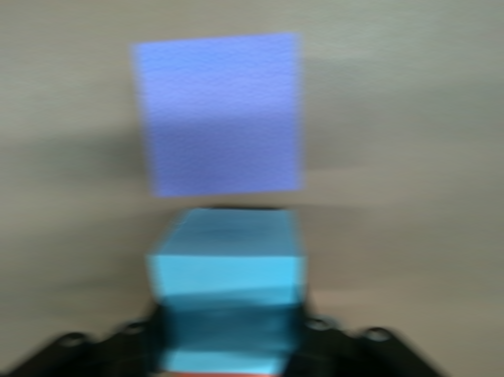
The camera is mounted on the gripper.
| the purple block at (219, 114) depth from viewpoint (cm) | 17 |
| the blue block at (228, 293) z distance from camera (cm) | 13 |
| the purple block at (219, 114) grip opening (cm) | 9 |
